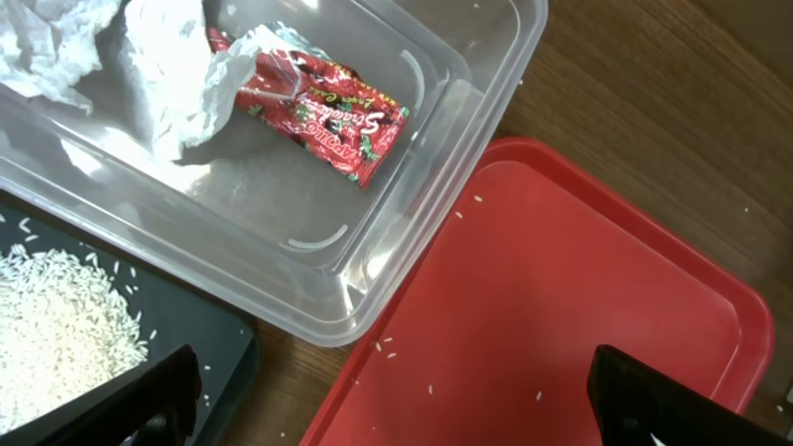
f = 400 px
Scanning upward from the bottom edge of the image, which of the red wrapper or the rice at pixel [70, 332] do you hit first?
the rice
To move the view from the rice over to the red wrapper, should the camera pan left or right?
right
Would it be wrong to say the rice is in the left half of the picture?
no
